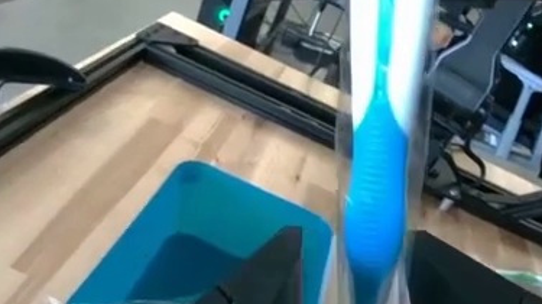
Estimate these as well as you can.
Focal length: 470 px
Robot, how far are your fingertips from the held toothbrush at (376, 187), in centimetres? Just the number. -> 3.0
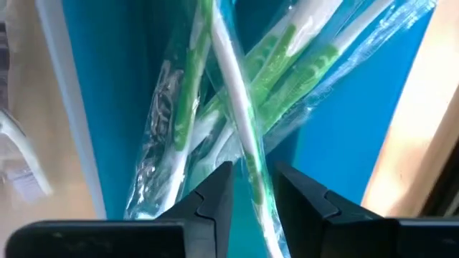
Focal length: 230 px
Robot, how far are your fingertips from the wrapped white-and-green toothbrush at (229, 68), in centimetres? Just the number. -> 4.7
